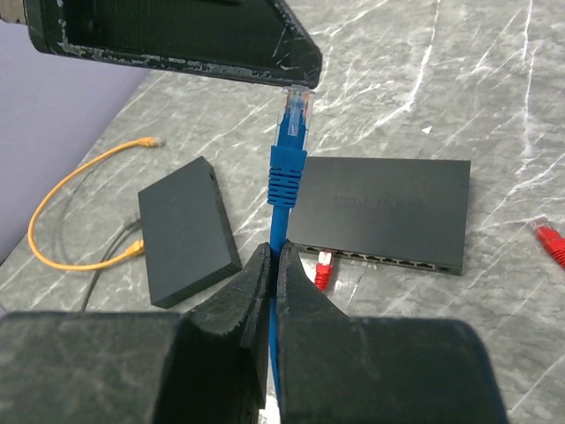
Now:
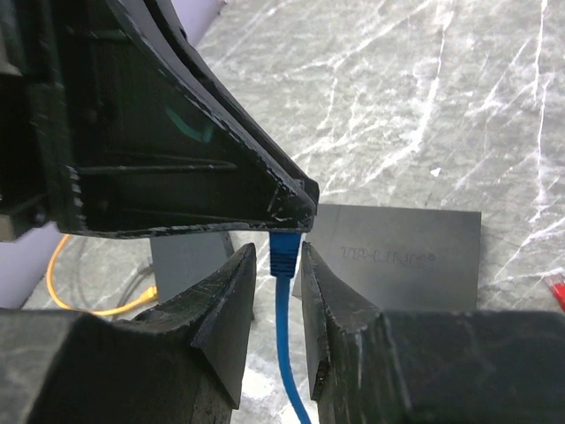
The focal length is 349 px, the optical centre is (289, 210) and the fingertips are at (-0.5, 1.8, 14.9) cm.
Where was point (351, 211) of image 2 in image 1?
[344, 163]
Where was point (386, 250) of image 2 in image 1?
[377, 198]
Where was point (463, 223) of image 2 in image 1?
[452, 172]
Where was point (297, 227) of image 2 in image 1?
[302, 79]
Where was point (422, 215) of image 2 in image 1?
[413, 165]
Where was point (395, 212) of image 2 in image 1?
[386, 162]
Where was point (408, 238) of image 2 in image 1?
[398, 186]
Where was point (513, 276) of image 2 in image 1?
[499, 222]
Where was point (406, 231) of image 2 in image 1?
[397, 180]
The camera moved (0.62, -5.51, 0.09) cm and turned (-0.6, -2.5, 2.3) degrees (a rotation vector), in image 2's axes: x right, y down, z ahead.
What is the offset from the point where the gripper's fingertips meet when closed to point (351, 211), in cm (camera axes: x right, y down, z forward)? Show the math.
In image 1: (344, 163)
Lens distortion: small
Without the rotation = (344, 163) rotated by (0.6, 2.5, -2.3) degrees = (358, 156)
Shift in y = 156 - 211 = -55 px
Pixels from centre = 156 - 210 = -54 px
Depth = (focal length * move down - pixels from centre * move ahead) / shift = (349 * (-5.51) - (-54) * 0.09) / (-55) = (-1922.99 - (-4.86)) / (-55) = -1918.13 / (-55) = 34.9 cm
Right of the camera = (x - centre x) * depth / focal length = (351 - 289) * 34.9 / 349 = 6.2 cm
Down from the camera = (y - centre y) * depth / focal length = (211 - 210) * 34.9 / 349 = 0.1 cm
Offset = (right, down, depth) - fingertips = (6.2, 0.1, 34.9) - (-0.5, 1.8, 14.9) = (6.7, -1.7, 20.0) cm
Would closing now pinch that exact spot? no
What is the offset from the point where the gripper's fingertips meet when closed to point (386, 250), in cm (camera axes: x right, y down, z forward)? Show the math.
In image 1: (377, 198)
Lens distortion: small
Without the rotation = (377, 198) rotated by (0.6, 2.5, -2.3) degrees = (393, 190)
Shift in y = 190 - 250 = -60 px
Pixels from centre = 190 - 210 = -20 px
Depth = (focal length * move down - pixels from centre * move ahead) / shift = (349 * (-5.51) - (-20) * 0.09) / (-60) = (-1922.99 - (-1.8)) / (-60) = -1921.19 / (-60) = 32.0 cm
Right of the camera = (x - centre x) * depth / focal length = (386 - 289) * 32.0 / 349 = 8.9 cm
Down from the camera = (y - centre y) * depth / focal length = (250 - 210) * 32.0 / 349 = 3.7 cm
Offset = (right, down, depth) - fingertips = (8.9, 3.7, 32.0) - (-0.5, 1.8, 14.9) = (9.4, 1.9, 17.1) cm
Would closing now pinch that exact spot? no
